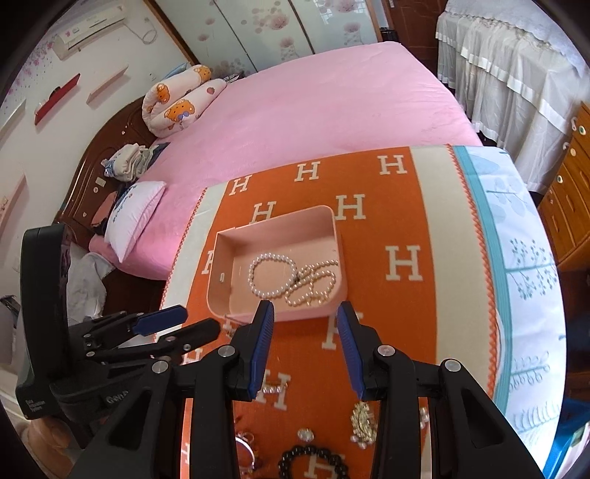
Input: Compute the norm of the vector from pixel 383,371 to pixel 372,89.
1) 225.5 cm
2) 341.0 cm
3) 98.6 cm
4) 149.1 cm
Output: 3)
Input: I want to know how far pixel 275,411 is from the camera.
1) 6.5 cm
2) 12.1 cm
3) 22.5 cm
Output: 3)
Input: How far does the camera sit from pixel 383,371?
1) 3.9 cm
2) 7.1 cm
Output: 2)
